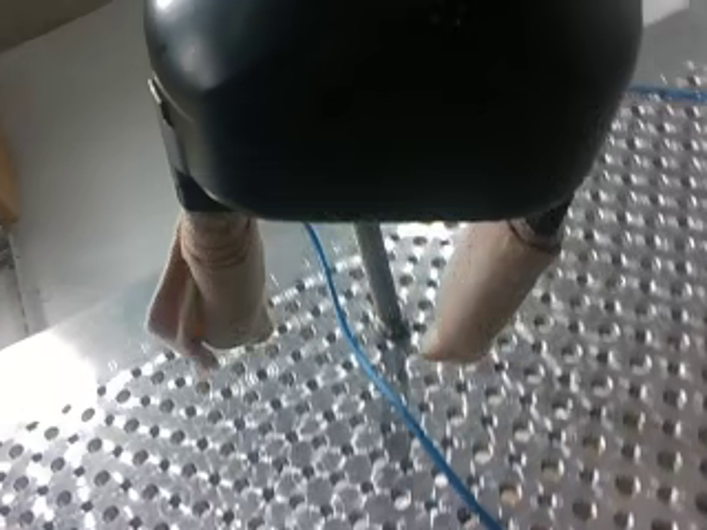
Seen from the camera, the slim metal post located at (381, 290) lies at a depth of 314 mm.
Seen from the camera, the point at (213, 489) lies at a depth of 303 mm.
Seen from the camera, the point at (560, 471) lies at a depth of 279 mm.
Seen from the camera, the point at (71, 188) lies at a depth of 1624 mm.
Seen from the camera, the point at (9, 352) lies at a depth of 382 mm.
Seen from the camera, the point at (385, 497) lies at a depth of 284 mm.
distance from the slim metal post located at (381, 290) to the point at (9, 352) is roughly 227 mm
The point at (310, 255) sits 383 mm from the camera.
